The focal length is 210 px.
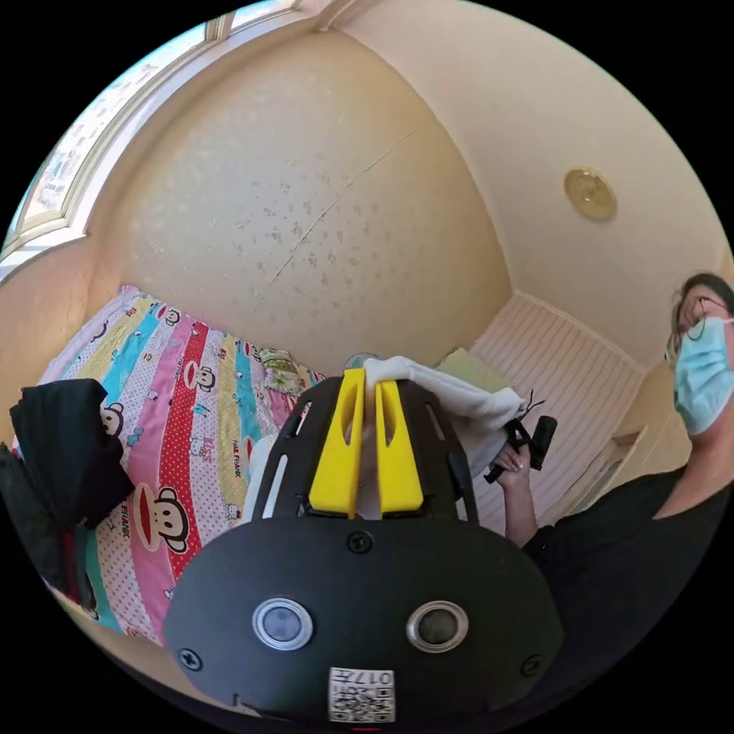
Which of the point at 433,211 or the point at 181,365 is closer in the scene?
the point at 181,365

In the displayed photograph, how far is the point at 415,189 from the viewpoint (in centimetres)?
115.1

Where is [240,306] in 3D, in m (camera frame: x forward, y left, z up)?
(1.167, 0.823, 0.428)

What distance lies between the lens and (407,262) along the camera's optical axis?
58.46 inches

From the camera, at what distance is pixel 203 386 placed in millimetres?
785

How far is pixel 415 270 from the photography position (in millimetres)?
1547

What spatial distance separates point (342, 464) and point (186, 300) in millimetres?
1502

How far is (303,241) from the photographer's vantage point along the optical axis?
1.127m

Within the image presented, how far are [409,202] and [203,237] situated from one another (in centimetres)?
133.2

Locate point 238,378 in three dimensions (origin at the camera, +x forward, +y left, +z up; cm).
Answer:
(100.9, 69.8, -2.3)

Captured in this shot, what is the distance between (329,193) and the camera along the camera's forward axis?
3.287ft

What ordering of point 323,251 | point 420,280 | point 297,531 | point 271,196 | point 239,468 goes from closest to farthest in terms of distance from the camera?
point 297,531, point 239,468, point 271,196, point 323,251, point 420,280

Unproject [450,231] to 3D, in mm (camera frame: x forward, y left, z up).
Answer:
(1446, -641, 1156)

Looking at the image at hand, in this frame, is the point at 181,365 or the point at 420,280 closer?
the point at 181,365

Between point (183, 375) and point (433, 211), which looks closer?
point (183, 375)

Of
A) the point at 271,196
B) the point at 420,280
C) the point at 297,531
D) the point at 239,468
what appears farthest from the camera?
the point at 420,280

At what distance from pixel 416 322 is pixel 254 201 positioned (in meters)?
1.528

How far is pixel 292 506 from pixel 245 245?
4.607 feet

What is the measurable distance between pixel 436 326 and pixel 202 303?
6.256 ft

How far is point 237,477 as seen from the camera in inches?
23.58

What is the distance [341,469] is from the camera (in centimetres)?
7.0

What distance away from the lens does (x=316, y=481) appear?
0.066 meters

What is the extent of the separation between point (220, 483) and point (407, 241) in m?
1.731
